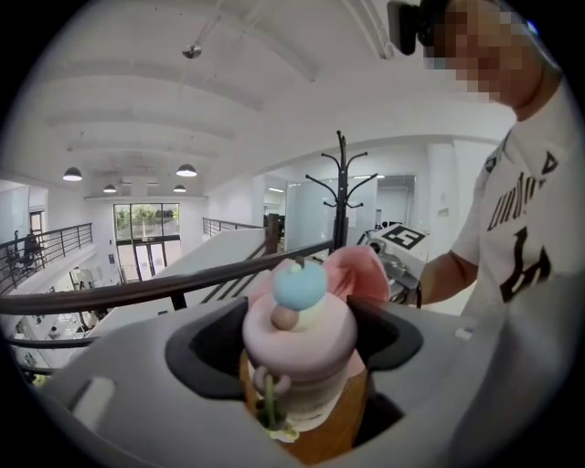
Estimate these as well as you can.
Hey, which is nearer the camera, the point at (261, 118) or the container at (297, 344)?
The nearer to the camera, of the point at (261, 118) and the container at (297, 344), is the container at (297, 344).
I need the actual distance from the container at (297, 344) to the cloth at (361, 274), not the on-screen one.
Taking depth into account, the container at (297, 344) and the cloth at (361, 274) are 7 centimetres apart.
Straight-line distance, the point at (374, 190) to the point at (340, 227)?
The point at (374, 190) and the point at (340, 227) are 285 centimetres apart.
